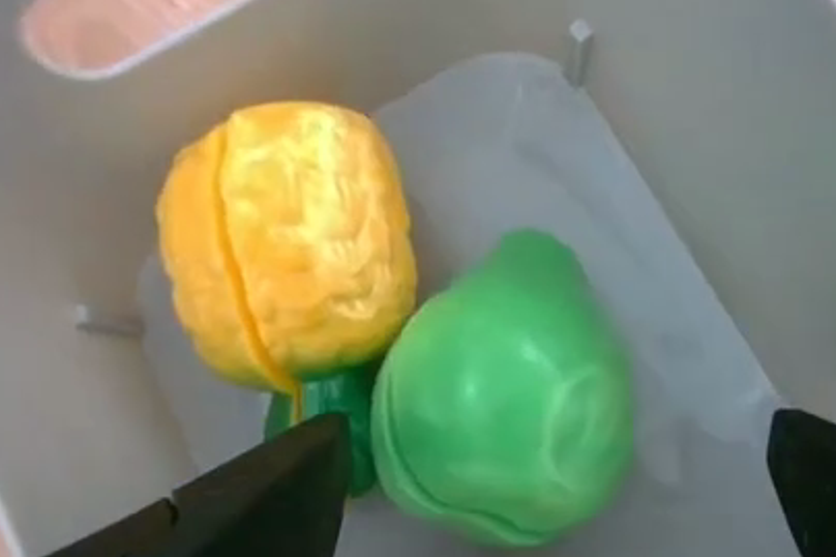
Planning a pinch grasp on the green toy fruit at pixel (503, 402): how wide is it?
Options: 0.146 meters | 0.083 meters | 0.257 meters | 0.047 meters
0.047 meters
